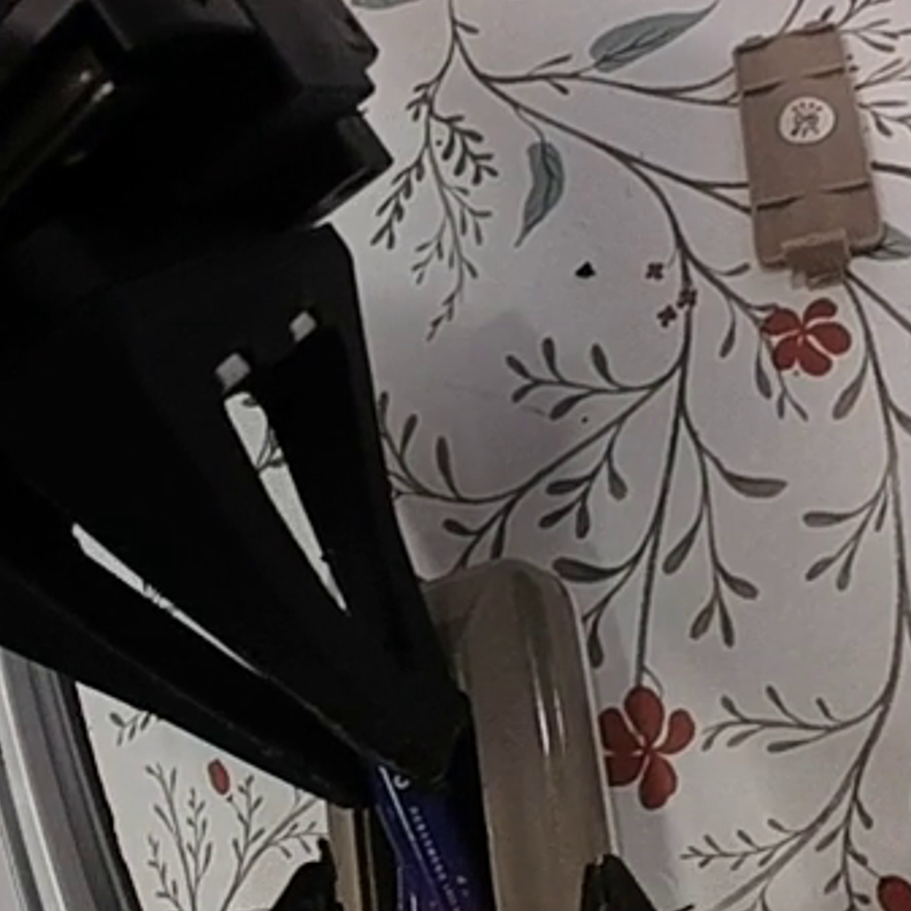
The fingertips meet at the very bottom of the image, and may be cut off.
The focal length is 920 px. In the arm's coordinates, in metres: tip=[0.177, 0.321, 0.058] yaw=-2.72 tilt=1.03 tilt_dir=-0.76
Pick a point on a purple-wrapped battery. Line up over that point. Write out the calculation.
Purple-wrapped battery: at (431, 850)
Going straight down, the gripper lands at: (630, 876)
Error right in the picture ≈ -0.021 m
Error up in the picture ≈ 0.005 m
Picture right, in the arm's axes = (cos(yaw), sin(yaw)) = (cos(-2.72), sin(-2.72)) = (-0.912, -0.409)
Picture up, in the arm's axes = (-sin(yaw), cos(yaw)) = (0.409, -0.912)
Move = error right × picture right + error up × picture up = -0.021 × (-0.912, -0.409) + 0.005 × (0.409, -0.912) = (0.021, 0.004) m
New position = tip + move = (0.177, 0.321) + (0.021, 0.004) = (0.198, 0.325) m
Distance to move = √(0.021² + 0.004²) = 0.021 m
Already lined up (within 0.02 m)? 0.021 ≥ 0.02, so no
